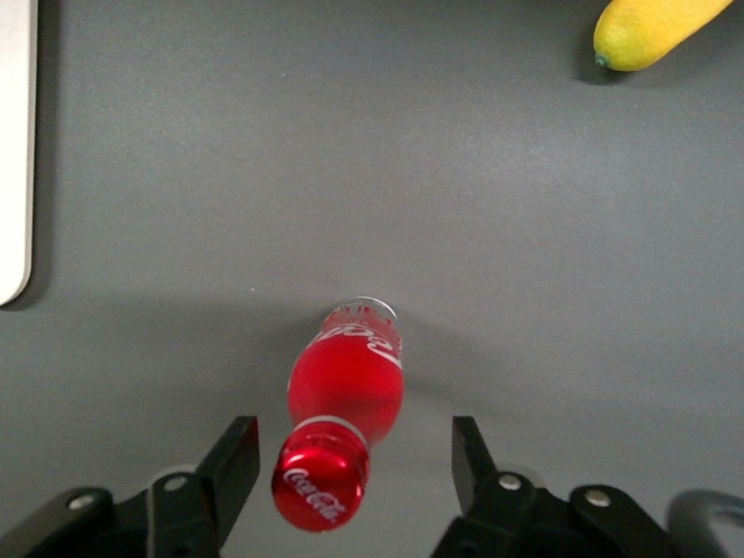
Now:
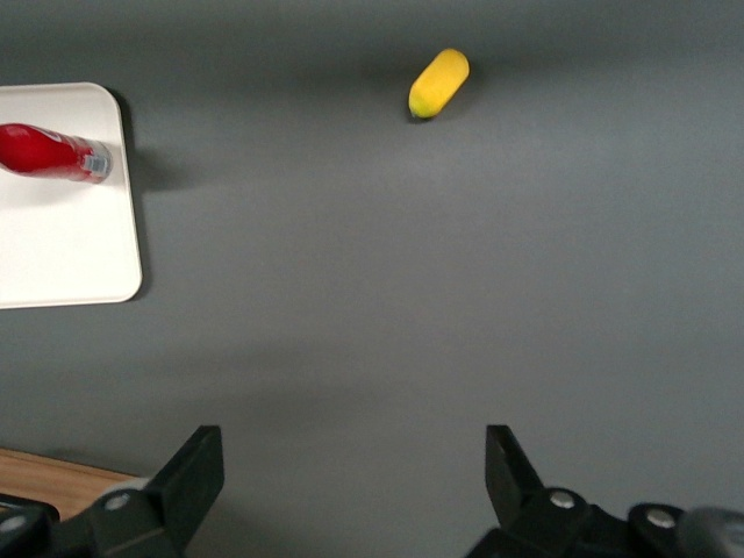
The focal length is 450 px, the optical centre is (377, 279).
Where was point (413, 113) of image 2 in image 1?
[600, 58]
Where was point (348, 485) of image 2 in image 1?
out of view
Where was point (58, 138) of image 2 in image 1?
out of view
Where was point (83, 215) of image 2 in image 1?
out of view
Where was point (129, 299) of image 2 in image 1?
[7, 305]
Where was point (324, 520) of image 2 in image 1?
out of view
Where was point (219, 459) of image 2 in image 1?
on the gripper
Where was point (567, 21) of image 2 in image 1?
out of view
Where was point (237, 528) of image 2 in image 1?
out of view
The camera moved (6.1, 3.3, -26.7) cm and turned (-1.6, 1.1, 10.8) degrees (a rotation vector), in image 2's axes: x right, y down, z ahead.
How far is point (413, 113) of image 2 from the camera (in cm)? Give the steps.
In image 1: (600, 58)
Lens distortion: small
Corrected for the turn = (600, 58) rotated by (1.6, -1.1, -10.8) degrees = (546, 7)
Disparity in x = 546 − 413 = 133 px
Pixels from centre = 546 − 377 = 169 px
Depth = (focal length × move right − pixels from centre × move ahead) / disparity = (450 × 6.1 − 169 × (-26.7)) / 133 = (2745 − (-4512.3)) / 133 = 7257.3 / 133 = 54.6 cm
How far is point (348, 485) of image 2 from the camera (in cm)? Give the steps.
In image 1: out of view, so can't triangulate
Depth by eye ≈ 62.1 cm
